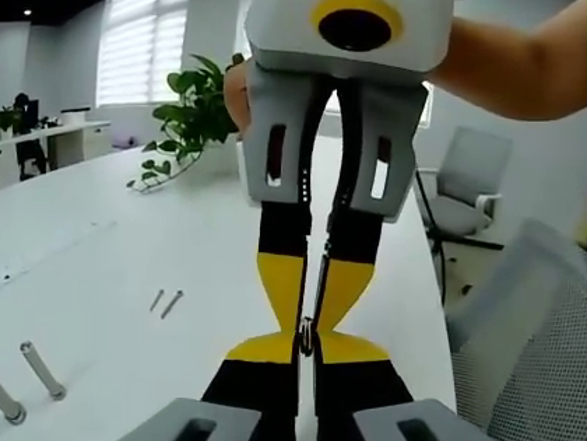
<question>Camera distance of the point at (x=180, y=32)? Roughly is fine.</question>
<answer>2.5 m</answer>
<question>Does the point at (x=436, y=167) sit beyond the 4 m mark from the camera?</question>
<answer>No</answer>
<question>How far away does the point at (x=164, y=39) sit from the point where this was shot? Roughly is fine.</question>
<answer>2.6 m</answer>
<question>Order the point at (x=392, y=175) and the point at (x=150, y=280) by distance to the camera: which is closest?</question>
<answer>The point at (x=392, y=175)</answer>
<question>Work out how far the point at (x=513, y=186) is from the camera's viewpoint. Roughly is fine.</question>
<answer>1.9 m</answer>
